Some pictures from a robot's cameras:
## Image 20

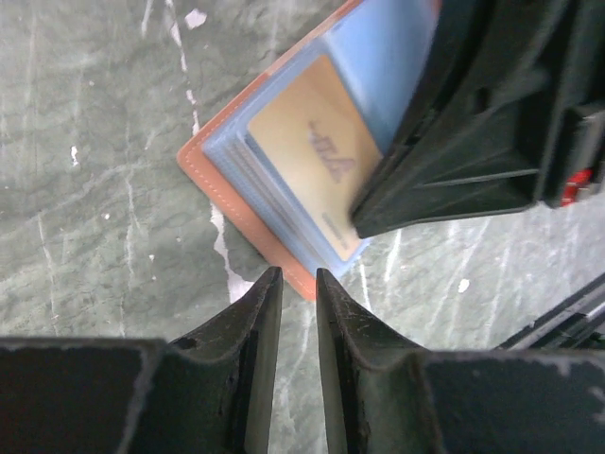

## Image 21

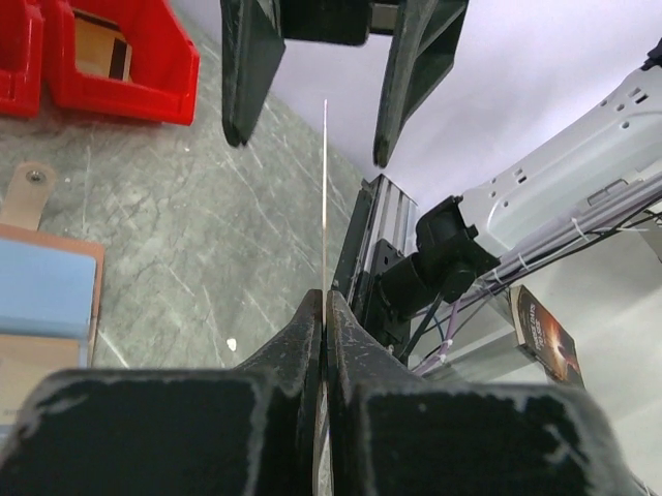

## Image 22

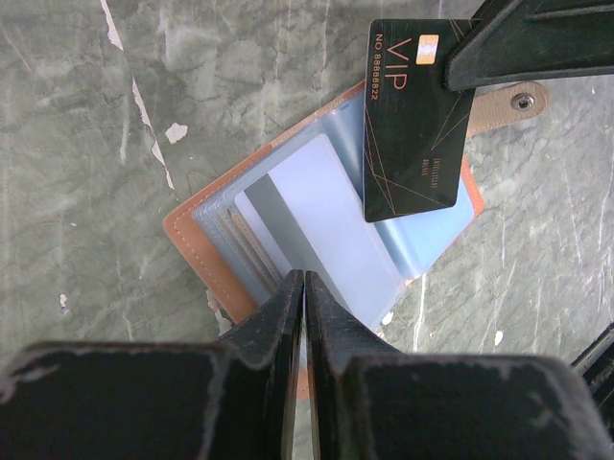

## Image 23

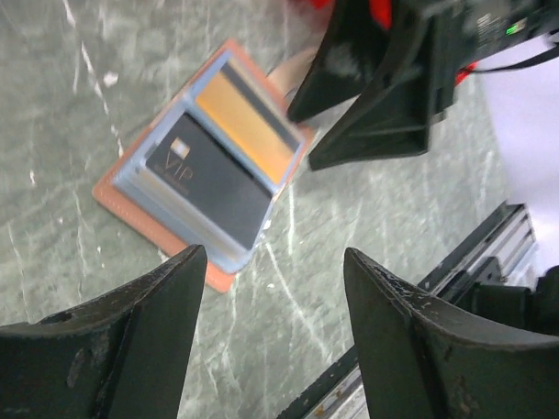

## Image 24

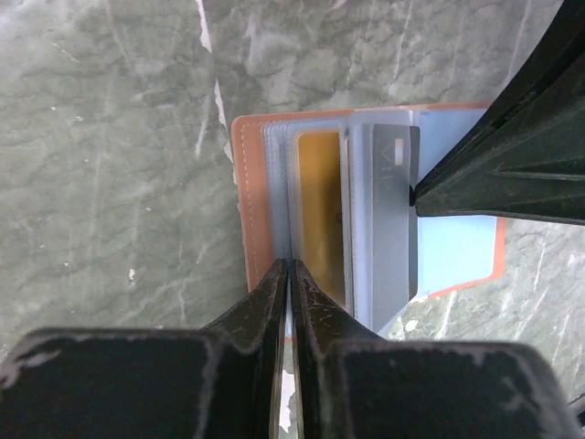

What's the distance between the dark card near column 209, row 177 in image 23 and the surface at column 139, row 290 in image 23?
Around 137 mm, point to point.
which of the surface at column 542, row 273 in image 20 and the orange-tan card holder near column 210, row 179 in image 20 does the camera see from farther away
The surface at column 542, row 273 in image 20.
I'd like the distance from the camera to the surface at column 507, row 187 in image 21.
Around 380 mm.
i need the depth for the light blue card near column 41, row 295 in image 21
Looks like 244 mm.
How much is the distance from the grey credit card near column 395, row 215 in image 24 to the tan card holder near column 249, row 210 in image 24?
They're about 63 mm apart.
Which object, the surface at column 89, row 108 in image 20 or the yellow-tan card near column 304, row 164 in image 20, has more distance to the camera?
Looks like the yellow-tan card near column 304, row 164 in image 20.
